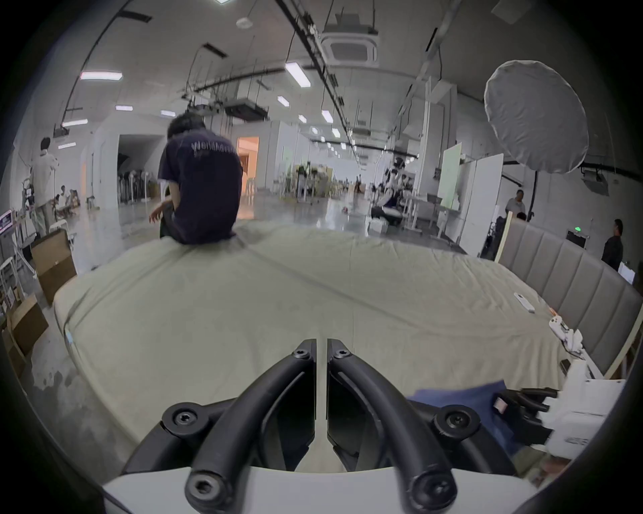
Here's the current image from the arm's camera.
the surface at (204, 384) z distance from camera (centimeters): 21
the surface at (436, 108) to the surface at (330, 328) straight line (centimeters): 711
the surface at (422, 186) depth estimate (centimeters): 496
viewer distance to the surface at (330, 328) (centimeters): 37
nearer item, the surface at (418, 333) vs the surface at (240, 104): surface at (418, 333)
range to the surface at (368, 182) (centimeters): 654
measured depth of the surface at (436, 108) (centimeters): 406
Euclidean distance the surface at (422, 186) to the surface at (204, 384) (centimeters): 618
